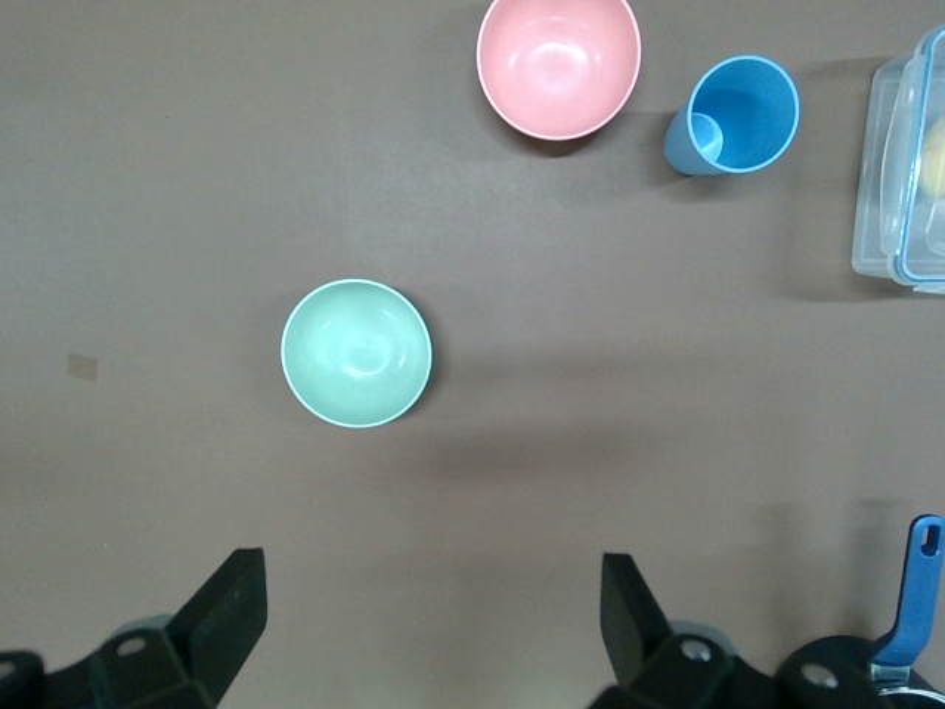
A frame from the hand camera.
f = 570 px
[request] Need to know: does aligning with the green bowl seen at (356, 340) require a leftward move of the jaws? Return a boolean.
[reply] true
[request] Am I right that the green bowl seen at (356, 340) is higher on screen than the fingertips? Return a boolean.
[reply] true
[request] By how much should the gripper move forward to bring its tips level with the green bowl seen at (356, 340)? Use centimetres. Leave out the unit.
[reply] 40.2
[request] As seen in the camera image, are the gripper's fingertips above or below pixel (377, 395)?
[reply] below
